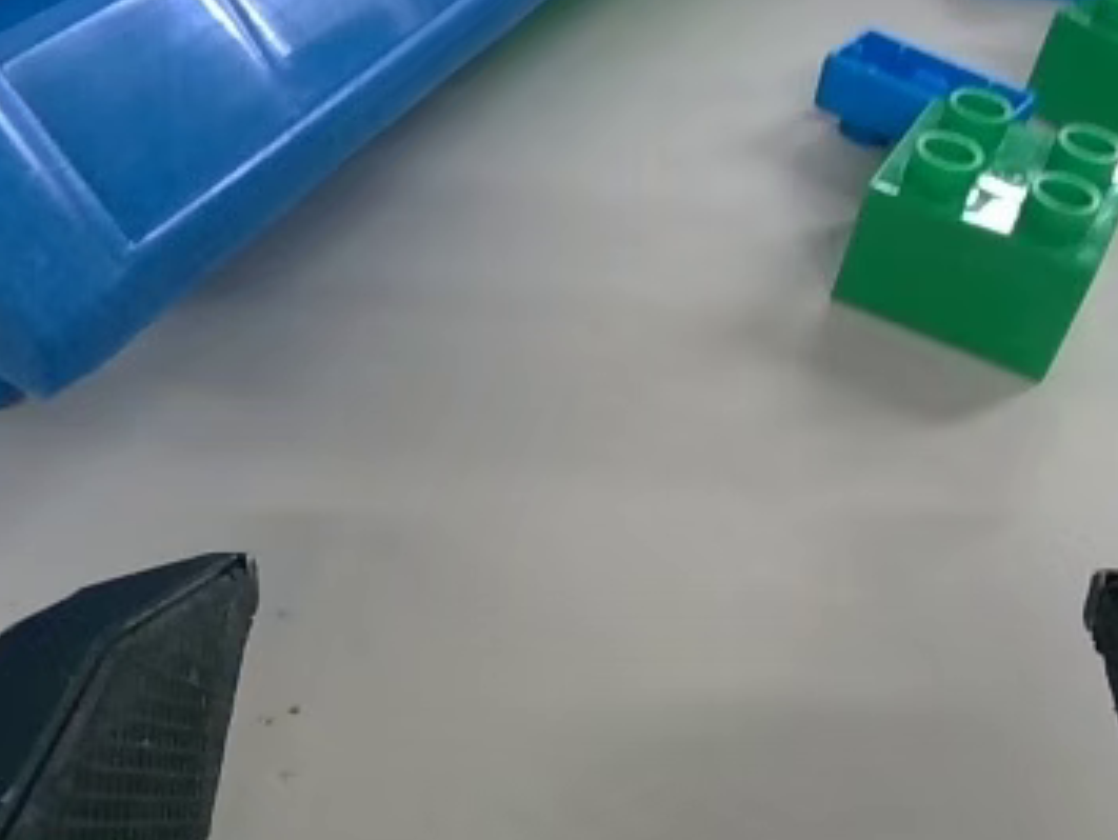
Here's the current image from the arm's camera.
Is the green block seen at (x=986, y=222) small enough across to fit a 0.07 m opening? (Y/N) Y
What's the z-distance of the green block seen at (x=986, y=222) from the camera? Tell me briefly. Looking through the camera, the green block seen at (x=986, y=222) is about 16.8 cm away.
